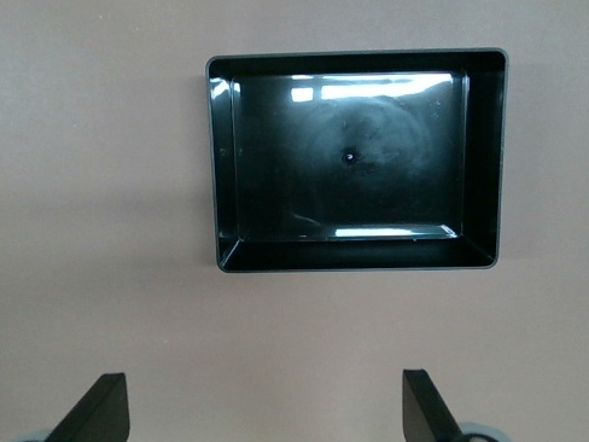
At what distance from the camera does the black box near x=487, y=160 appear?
Depth: 55.0cm.

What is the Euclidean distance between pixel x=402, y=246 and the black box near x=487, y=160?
Close to 14.8cm.

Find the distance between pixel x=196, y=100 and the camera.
Close to 60.1cm.

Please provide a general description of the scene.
An empty, shiny black rectangular tray with raised sides rests on a plain, light brownish surface. Light reflects off the glossy interior of the tray. Two dark gripper fingers are visible at the bottom edge of the view.

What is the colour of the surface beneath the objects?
The surface is a light brownish beige.

